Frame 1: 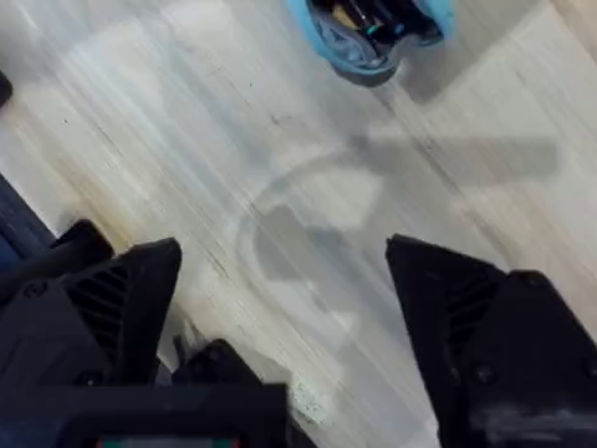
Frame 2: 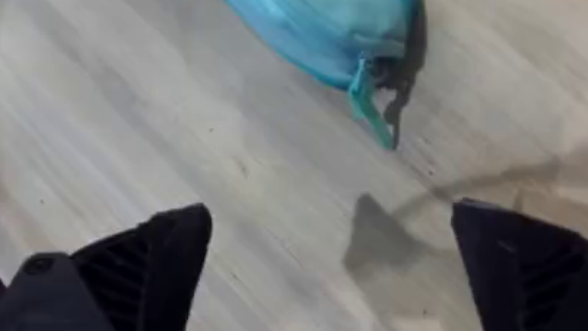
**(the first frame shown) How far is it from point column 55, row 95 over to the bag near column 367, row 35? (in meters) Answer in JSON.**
{"answer_m": 0.282}

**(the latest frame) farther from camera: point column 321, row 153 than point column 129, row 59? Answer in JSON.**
{"answer": false}

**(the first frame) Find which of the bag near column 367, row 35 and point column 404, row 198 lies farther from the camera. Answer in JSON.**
{"answer": "point column 404, row 198"}

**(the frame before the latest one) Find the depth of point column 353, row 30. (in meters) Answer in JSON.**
{"answer_m": 0.321}

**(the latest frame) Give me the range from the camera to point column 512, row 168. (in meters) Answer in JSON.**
{"answer_m": 0.289}

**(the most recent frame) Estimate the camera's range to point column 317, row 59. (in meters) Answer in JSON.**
{"answer_m": 0.279}

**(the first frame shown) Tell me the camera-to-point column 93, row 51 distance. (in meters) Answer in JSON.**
{"answer_m": 0.389}

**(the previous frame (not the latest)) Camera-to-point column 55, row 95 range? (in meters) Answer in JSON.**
{"answer_m": 0.403}

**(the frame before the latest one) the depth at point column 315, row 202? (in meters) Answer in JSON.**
{"answer_m": 0.393}

